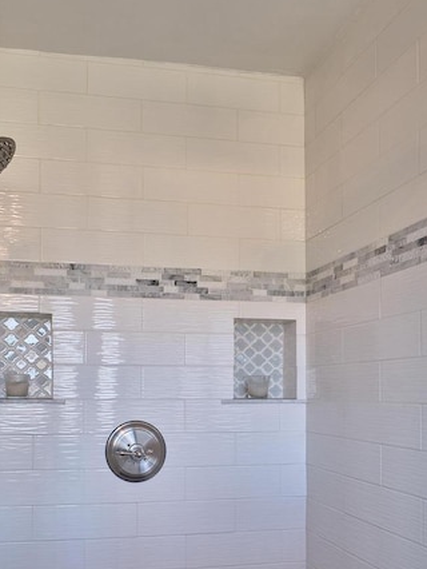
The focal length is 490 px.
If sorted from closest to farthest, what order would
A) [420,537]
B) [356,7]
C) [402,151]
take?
[420,537] < [402,151] < [356,7]

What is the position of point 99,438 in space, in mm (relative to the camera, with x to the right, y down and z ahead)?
(-372, 504, 1498)

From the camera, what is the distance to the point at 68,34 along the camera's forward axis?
1672mm

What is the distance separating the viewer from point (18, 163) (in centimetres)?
162

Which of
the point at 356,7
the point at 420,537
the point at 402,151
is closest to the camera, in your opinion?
the point at 420,537

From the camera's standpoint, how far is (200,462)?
5.20 feet

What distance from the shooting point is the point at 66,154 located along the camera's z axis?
168 centimetres

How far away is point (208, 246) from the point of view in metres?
1.77

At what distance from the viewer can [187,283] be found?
171 centimetres

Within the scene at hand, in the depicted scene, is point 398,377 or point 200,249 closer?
point 398,377

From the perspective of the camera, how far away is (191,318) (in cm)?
170

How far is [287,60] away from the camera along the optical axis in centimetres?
190

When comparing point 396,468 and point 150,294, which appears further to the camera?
point 150,294

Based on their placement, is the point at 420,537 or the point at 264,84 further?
the point at 264,84

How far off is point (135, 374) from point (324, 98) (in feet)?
3.66

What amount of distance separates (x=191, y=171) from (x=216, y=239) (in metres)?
0.25

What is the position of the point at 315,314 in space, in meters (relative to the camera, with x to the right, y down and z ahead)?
(0.34, 0.12, 1.77)

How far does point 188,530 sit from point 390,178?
3.97 ft

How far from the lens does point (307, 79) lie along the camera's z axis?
78.0 inches

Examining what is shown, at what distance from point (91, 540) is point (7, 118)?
4.60 ft

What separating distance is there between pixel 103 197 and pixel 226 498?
1.10 metres

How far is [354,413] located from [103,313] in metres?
0.84

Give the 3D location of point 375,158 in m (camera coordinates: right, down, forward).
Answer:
(0.43, -0.33, 1.53)
